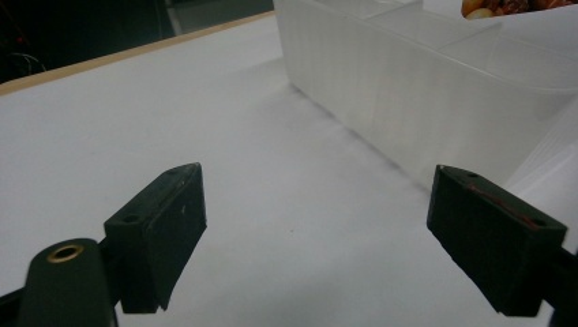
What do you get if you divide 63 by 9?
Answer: Seven
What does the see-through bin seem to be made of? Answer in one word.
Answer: Plastic
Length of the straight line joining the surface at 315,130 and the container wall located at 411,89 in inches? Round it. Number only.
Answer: 4
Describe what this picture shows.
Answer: Two dark gripper fingers are open over a white surface, with a cloudy, see-through bin holding some reddish-brown items beyond them.
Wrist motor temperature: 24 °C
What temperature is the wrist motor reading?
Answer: The wrist motor is reading 24 °C.
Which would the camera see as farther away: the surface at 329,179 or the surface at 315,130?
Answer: surface at 315,130
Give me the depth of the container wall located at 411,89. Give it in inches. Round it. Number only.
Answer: 7
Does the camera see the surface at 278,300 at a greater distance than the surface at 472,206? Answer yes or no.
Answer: Yes
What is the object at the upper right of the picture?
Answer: A translucent divided container
